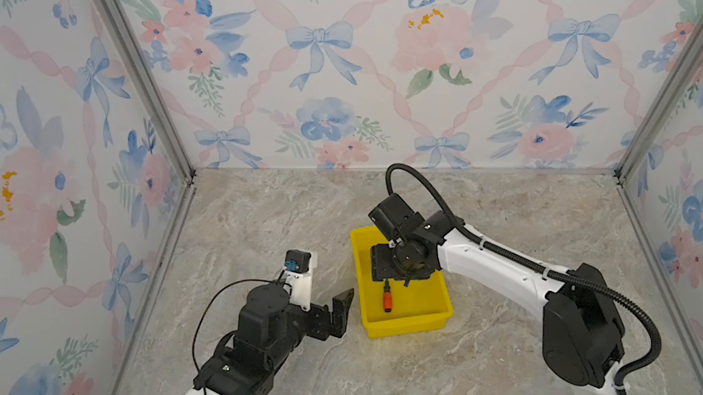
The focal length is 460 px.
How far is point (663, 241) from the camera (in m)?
1.10
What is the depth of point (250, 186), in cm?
120.0
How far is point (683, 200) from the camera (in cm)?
103.2
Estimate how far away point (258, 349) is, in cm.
59.8
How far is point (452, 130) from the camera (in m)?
1.16
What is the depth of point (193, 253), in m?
1.07
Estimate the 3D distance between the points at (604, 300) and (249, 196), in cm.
87.7
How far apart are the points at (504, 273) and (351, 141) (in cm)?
69.7
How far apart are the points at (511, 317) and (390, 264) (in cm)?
31.2
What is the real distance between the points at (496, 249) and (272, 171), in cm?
77.1
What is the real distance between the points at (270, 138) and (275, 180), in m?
0.11
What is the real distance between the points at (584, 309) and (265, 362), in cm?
42.2
